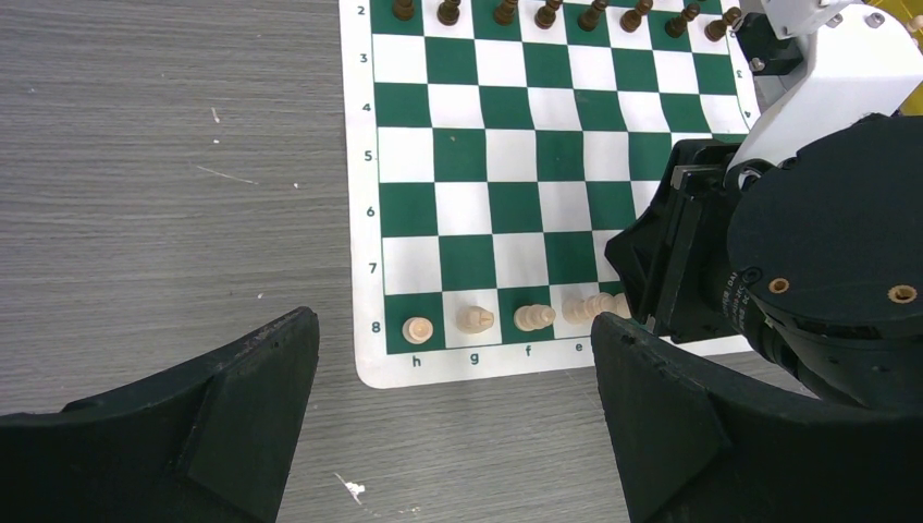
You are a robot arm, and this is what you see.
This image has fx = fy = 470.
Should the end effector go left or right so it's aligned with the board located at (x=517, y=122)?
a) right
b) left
a) right
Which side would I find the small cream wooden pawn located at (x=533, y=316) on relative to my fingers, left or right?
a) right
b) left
a) right
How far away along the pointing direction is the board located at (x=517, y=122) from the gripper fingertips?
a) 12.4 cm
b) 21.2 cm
b) 21.2 cm
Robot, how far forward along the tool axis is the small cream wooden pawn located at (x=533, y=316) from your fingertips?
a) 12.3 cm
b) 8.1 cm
b) 8.1 cm
